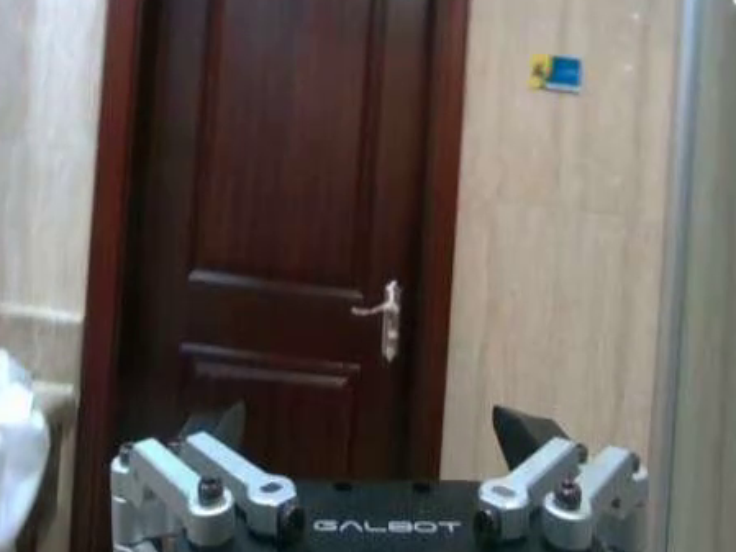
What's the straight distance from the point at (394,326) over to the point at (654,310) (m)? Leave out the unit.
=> 0.58
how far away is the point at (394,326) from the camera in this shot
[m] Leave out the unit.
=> 1.26
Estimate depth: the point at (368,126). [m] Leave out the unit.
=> 1.26
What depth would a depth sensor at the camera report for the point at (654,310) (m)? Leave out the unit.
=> 1.22
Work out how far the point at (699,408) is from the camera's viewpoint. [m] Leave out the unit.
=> 1.11
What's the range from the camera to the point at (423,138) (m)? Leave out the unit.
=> 1.24
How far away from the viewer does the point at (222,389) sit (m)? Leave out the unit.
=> 1.25
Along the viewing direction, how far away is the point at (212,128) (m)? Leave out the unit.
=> 1.24
